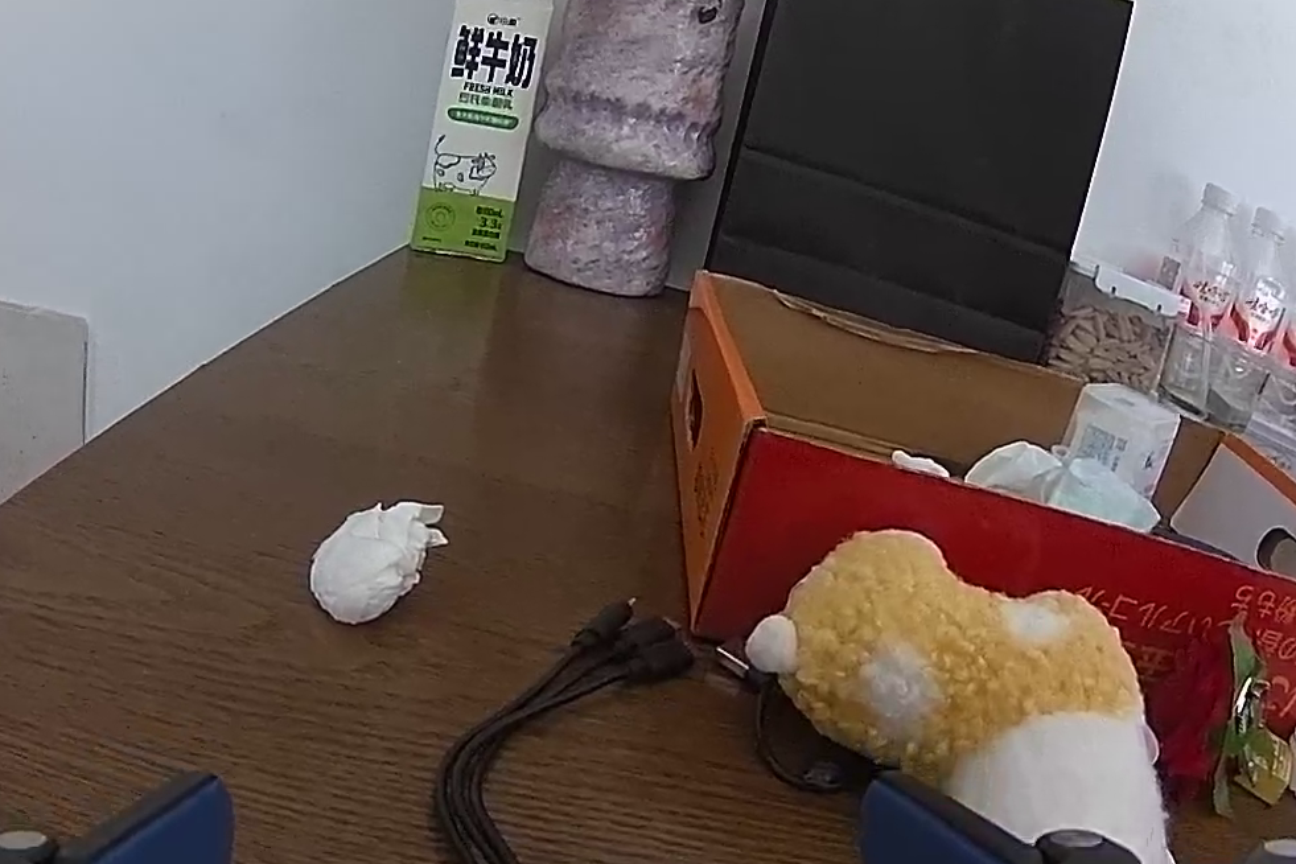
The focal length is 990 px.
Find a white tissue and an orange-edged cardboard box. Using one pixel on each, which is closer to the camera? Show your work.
White tissue: pixel (375, 550), depth ~ 27.0 cm
Orange-edged cardboard box: pixel (794, 400), depth ~ 48.8 cm
Depths: 27.0 < 48.8
Closer: white tissue
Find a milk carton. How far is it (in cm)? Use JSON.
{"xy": [507, 1], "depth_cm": 63.1}
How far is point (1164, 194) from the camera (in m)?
0.678
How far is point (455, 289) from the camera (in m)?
0.624
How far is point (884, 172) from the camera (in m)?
0.623
